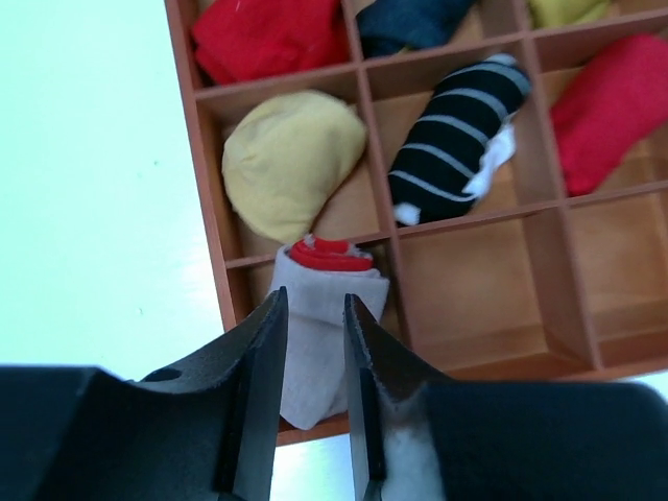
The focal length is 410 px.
> Camera-to-wooden box @ (210, 209) range? No need to be exact. Use a full sentence. Answer "unknown" if you can't see it.
The depth of the wooden box @ (210, 209) is 0.20 metres.
> How far away from the viewer does the spot at pixel (320, 403) sit? No need to be exact. Use a full sentence.
In this image, the depth of the spot at pixel (320, 403) is roughly 0.19 metres.
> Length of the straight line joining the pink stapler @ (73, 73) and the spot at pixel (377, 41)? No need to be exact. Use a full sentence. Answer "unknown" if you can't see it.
unknown
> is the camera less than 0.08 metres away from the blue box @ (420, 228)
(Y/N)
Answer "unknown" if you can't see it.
unknown
> How far away does the beige rolled sock @ (318, 334) sit from the point where this was shot? No need to be exact. Use a full sentence. Answer "unknown" if you can't see it.
The range from the camera to the beige rolled sock @ (318, 334) is 0.19 metres.
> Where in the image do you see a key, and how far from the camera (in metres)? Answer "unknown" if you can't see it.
unknown
